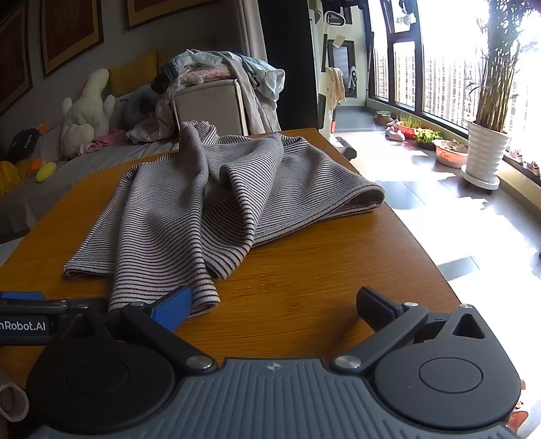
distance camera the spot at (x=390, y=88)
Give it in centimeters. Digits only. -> 274.9
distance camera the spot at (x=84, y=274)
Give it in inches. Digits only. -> 7.8
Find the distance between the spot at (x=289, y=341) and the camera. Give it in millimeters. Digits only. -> 138
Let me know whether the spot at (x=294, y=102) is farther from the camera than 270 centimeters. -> no
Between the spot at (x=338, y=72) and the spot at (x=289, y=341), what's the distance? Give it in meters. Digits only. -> 1.759
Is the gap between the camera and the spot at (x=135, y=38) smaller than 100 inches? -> yes
